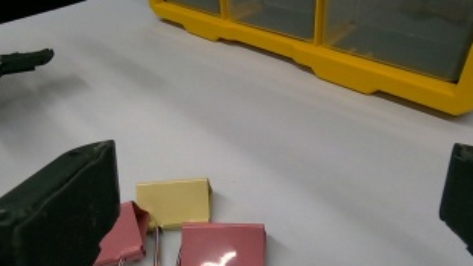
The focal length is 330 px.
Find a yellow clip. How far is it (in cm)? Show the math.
Location: (174, 201)
Edges: (140, 206), (210, 202)
Span in pixels = sqrt((210 - 140)**2 + (206 - 202)**2) = 70 px
Real span ~ 3.9 cm
Depth = focal length * real span / span in pixels = 330 * 3.9 / 70 = 18.4 cm
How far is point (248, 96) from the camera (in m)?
0.287
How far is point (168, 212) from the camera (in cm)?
18.5
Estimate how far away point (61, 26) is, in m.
0.469
